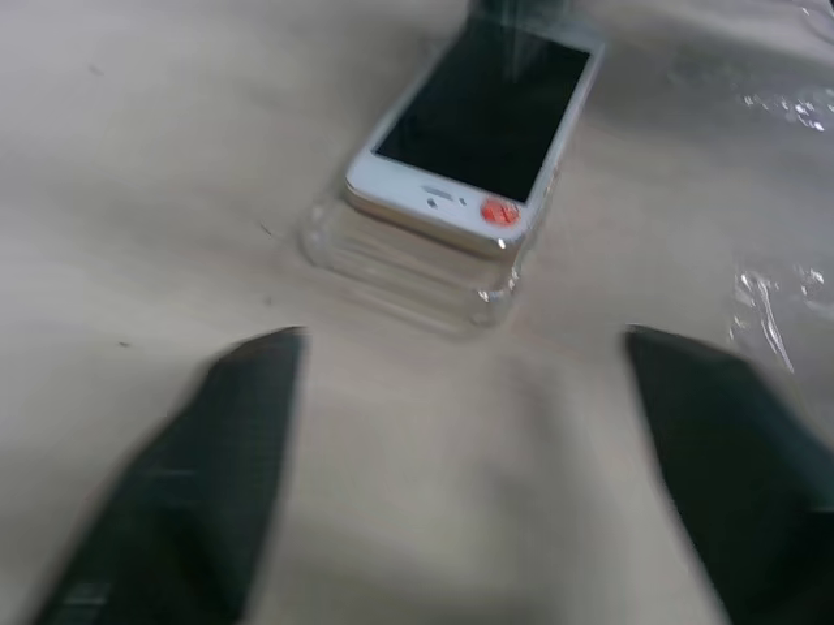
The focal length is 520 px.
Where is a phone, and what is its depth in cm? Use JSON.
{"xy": [456, 168], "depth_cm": 14.8}
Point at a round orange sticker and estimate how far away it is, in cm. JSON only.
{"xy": [497, 211], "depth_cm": 13.9}
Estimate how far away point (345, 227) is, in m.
0.141
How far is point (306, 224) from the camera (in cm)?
14.1
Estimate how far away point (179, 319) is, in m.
0.116
